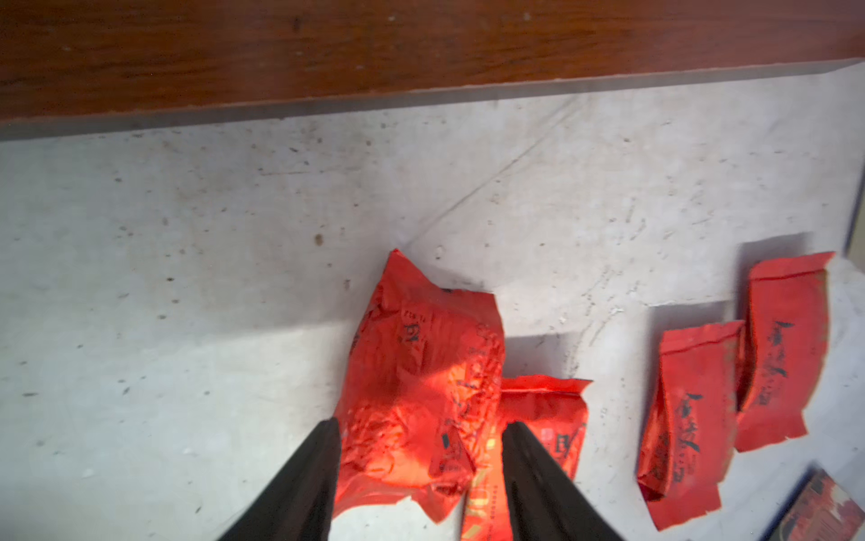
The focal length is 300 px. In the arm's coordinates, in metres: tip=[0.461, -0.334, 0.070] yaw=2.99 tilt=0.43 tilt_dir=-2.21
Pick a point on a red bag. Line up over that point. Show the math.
Red bag: at (421, 389)
Spot straight below the gripper: (418, 417)
Error right in the image ≈ 0.002 m
Error up in the image ≈ 0.008 m
Image right, in the arm's axes = (cos(yaw), sin(yaw)) = (cos(2.99), sin(2.99)) = (-0.989, 0.151)
Image up, in the arm's axes = (-sin(yaw), cos(yaw)) = (-0.151, -0.989)
Move = error right * image right + error up * image up = 0.002 * (-0.989, 0.151) + 0.008 * (-0.151, -0.989) = (-0.003, -0.008) m
Target = tip + move = (0.461, -0.334) + (-0.003, -0.008) = (0.458, -0.342) m
Length of the move = sqrt((-0.003)^2 + (-0.008)^2) = 0.009 m
Lined up before the move (within 0.02 m)? 0.009 < 0.02, so yes
